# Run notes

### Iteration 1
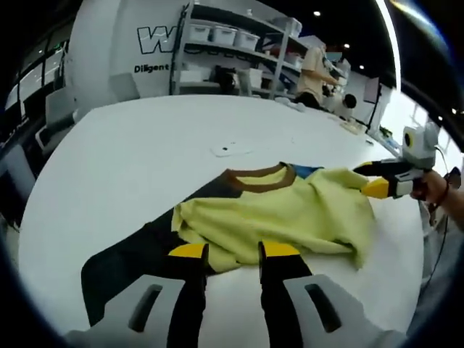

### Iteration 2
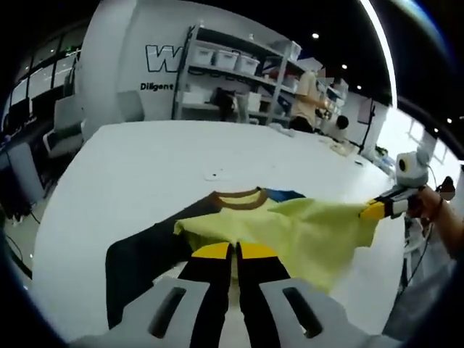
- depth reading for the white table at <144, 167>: 37.1 centimetres
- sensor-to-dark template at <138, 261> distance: 15.6 centimetres
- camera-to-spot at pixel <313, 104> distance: 133.4 centimetres
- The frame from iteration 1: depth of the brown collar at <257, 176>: 25.1 centimetres
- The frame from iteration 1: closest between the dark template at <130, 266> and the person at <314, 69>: the dark template
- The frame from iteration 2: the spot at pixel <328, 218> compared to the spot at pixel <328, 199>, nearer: the spot at pixel <328, 218>
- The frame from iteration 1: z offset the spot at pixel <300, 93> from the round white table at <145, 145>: 99.1 centimetres
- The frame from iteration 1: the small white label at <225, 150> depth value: 31.1 centimetres
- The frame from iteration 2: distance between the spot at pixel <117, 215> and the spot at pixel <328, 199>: 56.1 centimetres
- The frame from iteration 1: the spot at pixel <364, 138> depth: 95.2 centimetres
